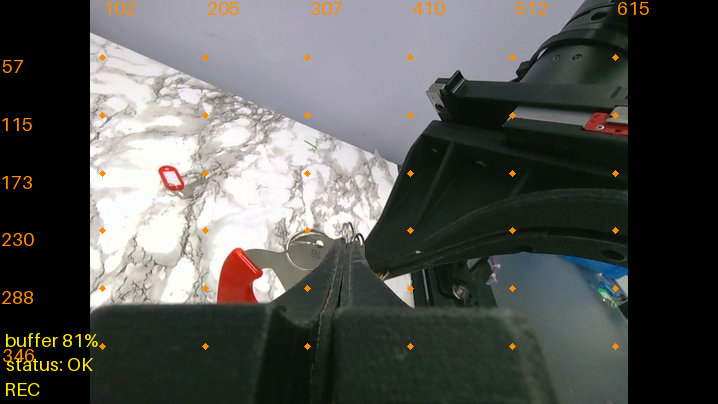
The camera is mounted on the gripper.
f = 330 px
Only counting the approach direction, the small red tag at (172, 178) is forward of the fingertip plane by 22.4 cm.
